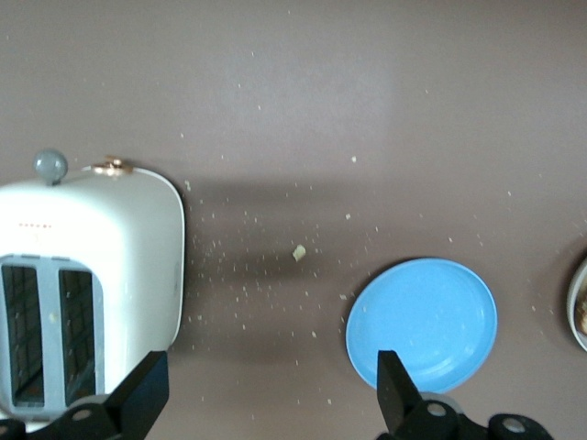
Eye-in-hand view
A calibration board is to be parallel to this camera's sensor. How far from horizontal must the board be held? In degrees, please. 13°
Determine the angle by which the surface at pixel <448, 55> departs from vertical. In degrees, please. 90°
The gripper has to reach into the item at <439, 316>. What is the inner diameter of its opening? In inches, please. 7.5 inches
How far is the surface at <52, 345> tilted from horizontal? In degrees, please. 6°
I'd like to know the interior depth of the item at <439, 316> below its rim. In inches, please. 0.8 inches
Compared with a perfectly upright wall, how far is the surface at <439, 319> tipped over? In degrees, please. 89°
